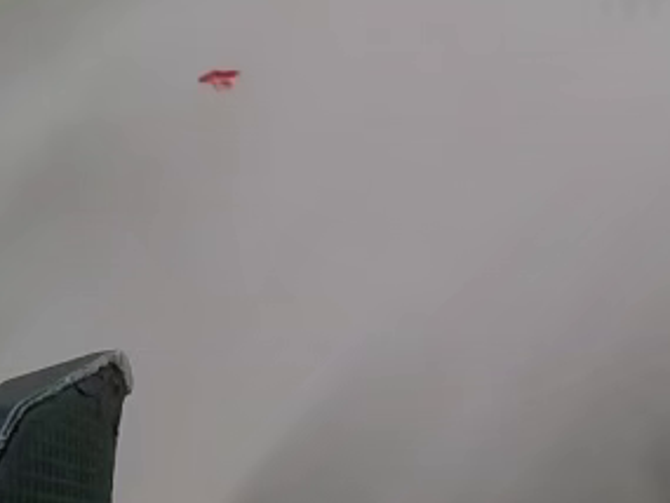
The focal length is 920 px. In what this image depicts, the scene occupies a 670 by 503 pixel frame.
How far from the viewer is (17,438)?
0.074 m

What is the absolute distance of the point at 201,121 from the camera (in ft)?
0.865

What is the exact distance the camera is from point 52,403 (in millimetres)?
82

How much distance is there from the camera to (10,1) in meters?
0.356

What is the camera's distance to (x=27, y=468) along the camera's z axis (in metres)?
0.075

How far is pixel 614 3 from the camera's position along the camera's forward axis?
0.259 metres

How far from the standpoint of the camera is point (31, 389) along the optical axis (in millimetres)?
84

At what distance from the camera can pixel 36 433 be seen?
78mm

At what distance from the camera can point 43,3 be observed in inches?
13.69
